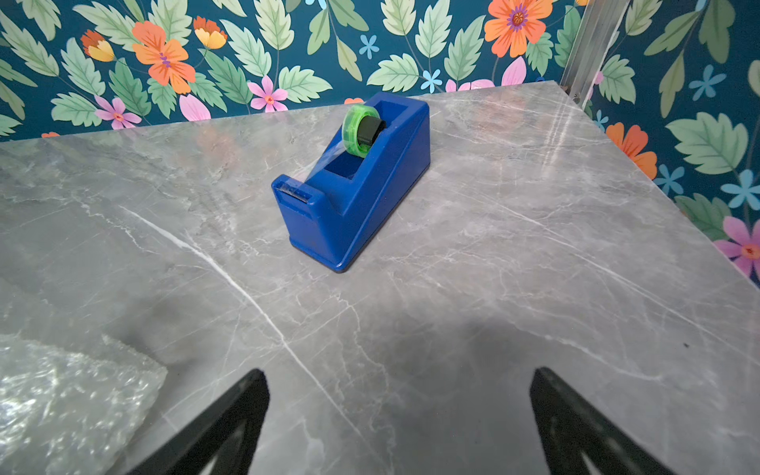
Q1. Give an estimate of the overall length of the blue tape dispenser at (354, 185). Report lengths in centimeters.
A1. approx. 15.8cm

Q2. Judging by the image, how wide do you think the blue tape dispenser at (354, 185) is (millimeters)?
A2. approx. 77mm

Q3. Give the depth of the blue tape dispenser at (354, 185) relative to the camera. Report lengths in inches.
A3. approx. 7.9in

